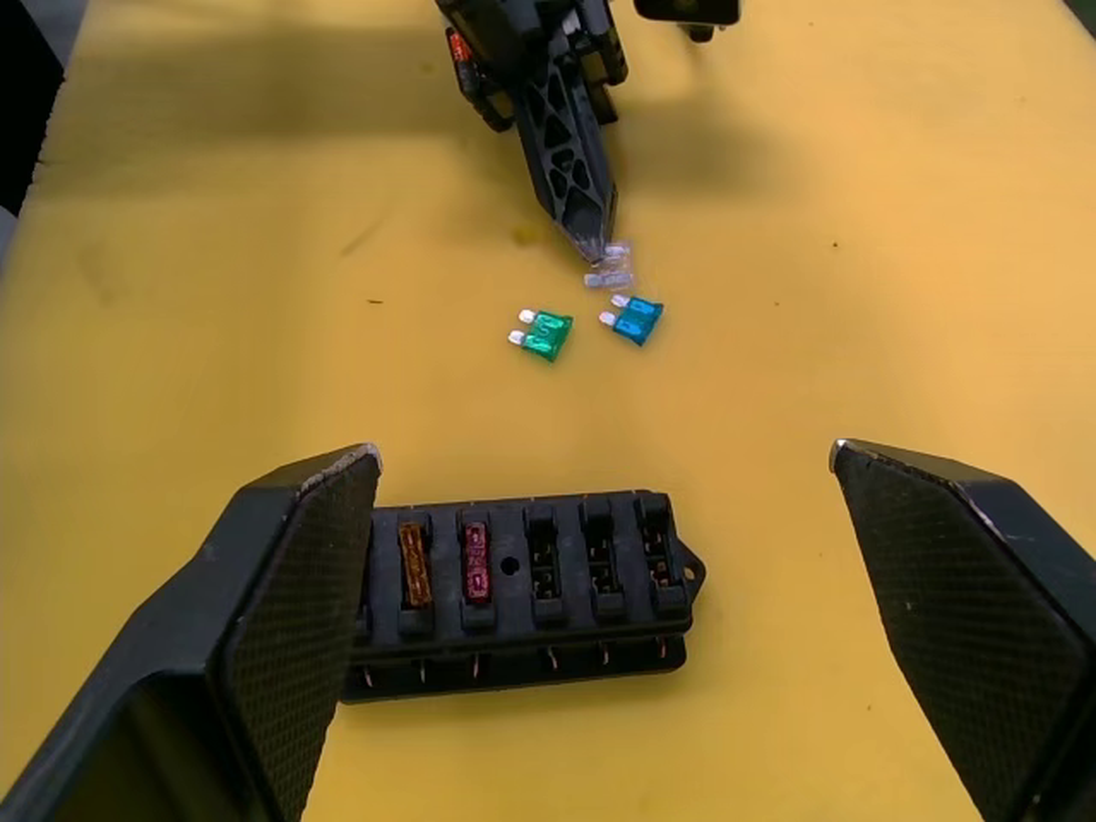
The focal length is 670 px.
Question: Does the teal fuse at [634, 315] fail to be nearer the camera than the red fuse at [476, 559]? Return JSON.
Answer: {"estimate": "yes"}

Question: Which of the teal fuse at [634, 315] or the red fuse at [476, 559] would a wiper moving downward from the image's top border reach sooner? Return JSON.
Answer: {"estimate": "the teal fuse"}

